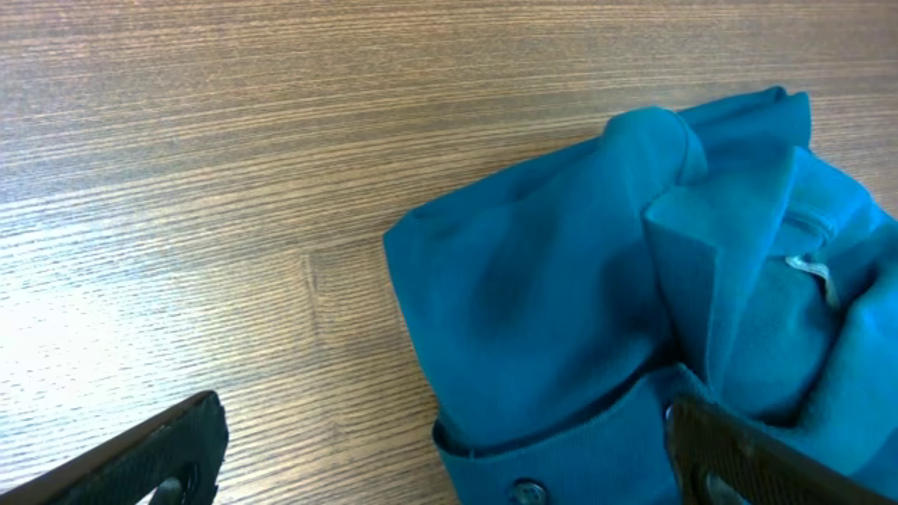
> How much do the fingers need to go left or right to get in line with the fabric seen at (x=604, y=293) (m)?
right by 0.055 m
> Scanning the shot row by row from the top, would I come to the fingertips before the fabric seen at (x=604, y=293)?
no
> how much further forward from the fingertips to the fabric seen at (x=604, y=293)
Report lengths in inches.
2.7 in
